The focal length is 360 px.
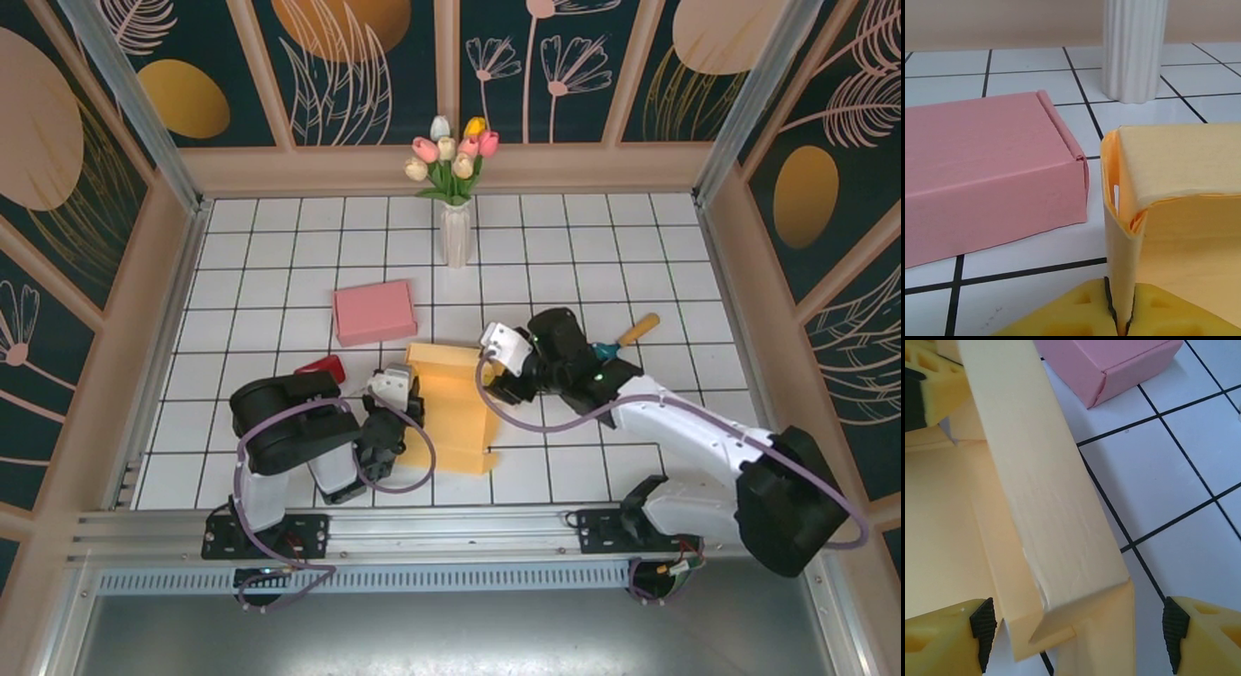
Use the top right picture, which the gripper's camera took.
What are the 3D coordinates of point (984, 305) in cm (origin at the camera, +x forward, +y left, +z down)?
(16.9, 4.0, 6.3)

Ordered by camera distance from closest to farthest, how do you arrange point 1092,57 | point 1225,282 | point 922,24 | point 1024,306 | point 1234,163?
1. point 1234,163
2. point 1225,282
3. point 1024,306
4. point 1092,57
5. point 922,24

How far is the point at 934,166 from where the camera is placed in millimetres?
192

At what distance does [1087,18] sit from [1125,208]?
51.7 cm

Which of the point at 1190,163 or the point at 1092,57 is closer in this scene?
the point at 1190,163

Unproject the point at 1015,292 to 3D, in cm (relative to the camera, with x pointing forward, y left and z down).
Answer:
(17.4, 2.7, 6.0)

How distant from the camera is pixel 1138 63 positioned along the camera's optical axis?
32.9 cm

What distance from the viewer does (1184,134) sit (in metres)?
0.087

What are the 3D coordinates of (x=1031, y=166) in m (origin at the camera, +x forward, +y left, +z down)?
(0.187, 0.021, 0.000)

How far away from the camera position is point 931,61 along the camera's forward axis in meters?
0.464

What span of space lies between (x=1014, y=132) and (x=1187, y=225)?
0.147 meters

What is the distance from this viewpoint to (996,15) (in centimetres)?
52.1

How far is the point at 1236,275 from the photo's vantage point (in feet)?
0.352

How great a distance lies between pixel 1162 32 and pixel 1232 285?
27.3cm

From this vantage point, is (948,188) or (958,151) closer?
(948,188)

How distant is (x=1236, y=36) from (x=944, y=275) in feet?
1.921

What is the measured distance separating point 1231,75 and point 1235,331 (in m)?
0.415

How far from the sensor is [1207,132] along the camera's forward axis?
8.7 centimetres

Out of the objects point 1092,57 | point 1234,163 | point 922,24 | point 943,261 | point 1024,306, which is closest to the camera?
point 1234,163

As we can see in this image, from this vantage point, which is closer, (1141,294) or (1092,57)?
(1141,294)

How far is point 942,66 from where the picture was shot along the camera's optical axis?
0.451 m

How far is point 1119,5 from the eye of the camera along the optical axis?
30.6 centimetres

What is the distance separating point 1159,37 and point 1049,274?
242mm
